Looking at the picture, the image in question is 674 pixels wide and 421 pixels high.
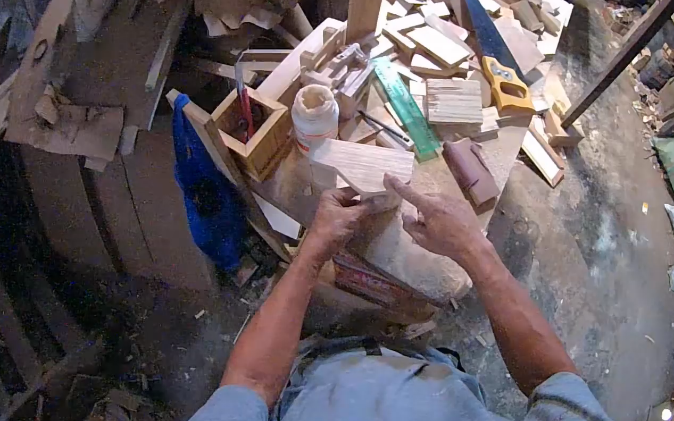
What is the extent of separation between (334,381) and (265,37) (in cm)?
91.4

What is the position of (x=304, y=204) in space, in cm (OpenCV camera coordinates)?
(-5.8, -1.1, 58.8)

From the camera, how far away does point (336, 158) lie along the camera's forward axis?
502 millimetres

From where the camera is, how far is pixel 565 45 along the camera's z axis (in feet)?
6.17

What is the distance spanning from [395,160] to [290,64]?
0.28 meters

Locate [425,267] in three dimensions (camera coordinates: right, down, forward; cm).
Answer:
(14.9, 9.9, 54.3)

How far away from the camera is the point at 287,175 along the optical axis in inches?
23.37

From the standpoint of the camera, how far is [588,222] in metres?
1.44

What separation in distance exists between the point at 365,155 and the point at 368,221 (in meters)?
0.12

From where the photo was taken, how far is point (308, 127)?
500 mm

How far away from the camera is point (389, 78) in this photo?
64.2cm

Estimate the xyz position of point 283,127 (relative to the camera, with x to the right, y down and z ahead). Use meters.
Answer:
(-0.100, -0.149, 0.582)

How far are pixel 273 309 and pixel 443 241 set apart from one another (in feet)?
0.82

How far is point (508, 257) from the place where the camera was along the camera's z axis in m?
1.41

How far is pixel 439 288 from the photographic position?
0.53 m

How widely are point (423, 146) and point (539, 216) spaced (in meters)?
1.24

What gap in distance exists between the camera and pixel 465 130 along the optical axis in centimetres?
61.6

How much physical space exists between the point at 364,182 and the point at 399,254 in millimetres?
152
